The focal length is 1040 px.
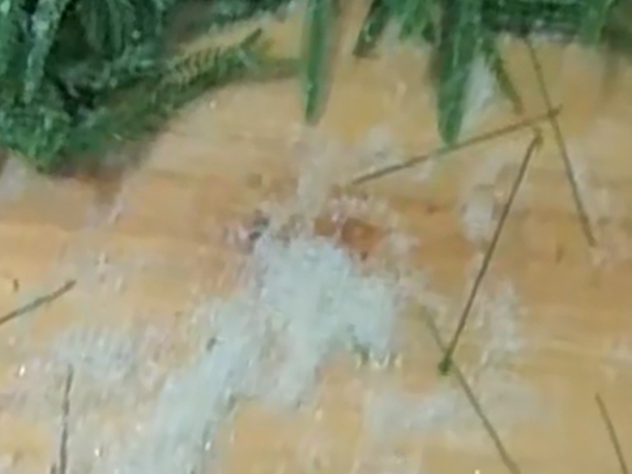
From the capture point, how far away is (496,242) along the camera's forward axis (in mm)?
377

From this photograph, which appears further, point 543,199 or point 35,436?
point 543,199

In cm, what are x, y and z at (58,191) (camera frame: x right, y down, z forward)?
(-9.4, -1.7, 37.5)

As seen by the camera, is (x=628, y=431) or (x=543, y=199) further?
(x=543, y=199)

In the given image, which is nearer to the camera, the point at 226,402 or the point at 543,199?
the point at 226,402

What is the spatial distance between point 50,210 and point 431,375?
14.7 centimetres

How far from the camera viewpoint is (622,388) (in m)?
0.357

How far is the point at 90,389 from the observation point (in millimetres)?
345

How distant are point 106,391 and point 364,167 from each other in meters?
0.125

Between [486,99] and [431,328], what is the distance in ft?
0.313

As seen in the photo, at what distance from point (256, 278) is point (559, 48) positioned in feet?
0.510

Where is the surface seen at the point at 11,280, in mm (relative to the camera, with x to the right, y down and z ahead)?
(-106, 15, 359)

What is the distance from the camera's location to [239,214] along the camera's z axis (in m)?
0.375

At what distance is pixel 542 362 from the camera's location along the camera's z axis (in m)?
0.360

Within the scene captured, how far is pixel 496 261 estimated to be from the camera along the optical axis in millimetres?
374

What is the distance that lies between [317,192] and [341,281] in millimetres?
37

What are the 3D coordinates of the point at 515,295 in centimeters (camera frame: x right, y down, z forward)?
(7.0, 2.1, 36.9)

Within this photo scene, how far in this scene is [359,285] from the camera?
0.364 m

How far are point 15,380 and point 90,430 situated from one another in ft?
0.103

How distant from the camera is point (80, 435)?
339mm

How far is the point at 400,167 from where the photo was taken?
0.389 meters
